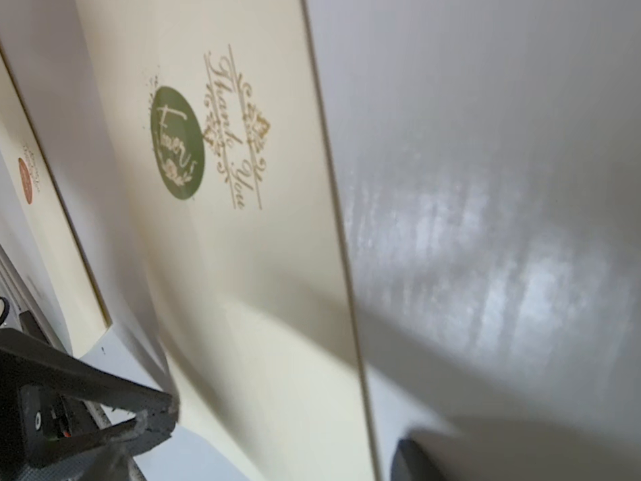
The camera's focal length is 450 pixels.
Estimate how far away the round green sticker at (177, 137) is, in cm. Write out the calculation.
Real span ≈ 3.1 cm
Endpoints: (170, 88), (186, 198)
Apparent span = √((186 − 170)² + (198 − 88)²) = 111 px
Depth = focal length × real span / apparent span = 450 × 3.1 / 111 = 12.6 cm
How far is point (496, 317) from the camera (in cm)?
7.3
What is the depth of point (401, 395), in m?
0.09
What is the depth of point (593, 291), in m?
0.06
